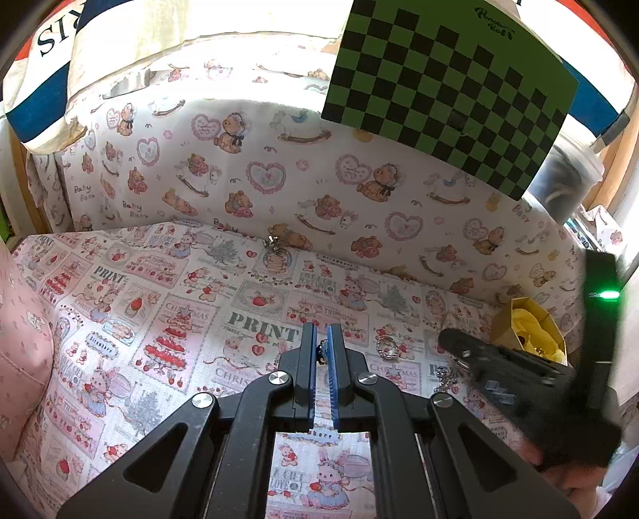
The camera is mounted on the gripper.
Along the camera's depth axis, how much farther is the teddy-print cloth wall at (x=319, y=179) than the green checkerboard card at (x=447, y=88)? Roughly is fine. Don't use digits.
nine centimetres
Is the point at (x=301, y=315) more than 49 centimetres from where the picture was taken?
no
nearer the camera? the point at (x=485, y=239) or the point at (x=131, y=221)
the point at (x=485, y=239)
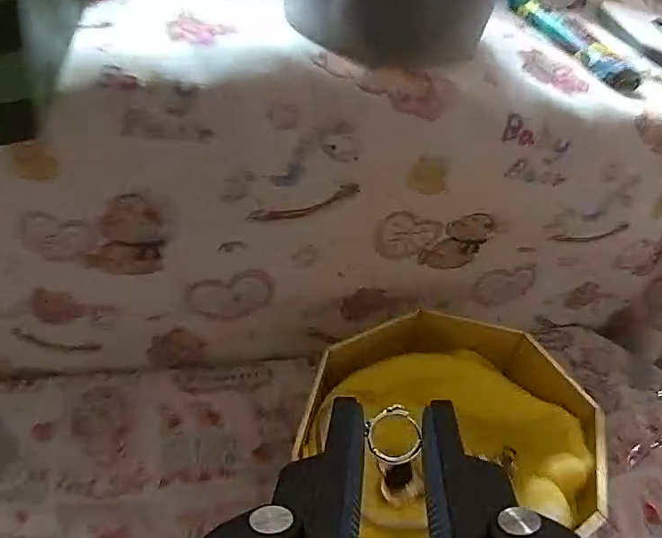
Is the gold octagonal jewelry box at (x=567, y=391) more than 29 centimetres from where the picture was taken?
no
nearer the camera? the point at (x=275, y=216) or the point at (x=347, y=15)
the point at (x=347, y=15)
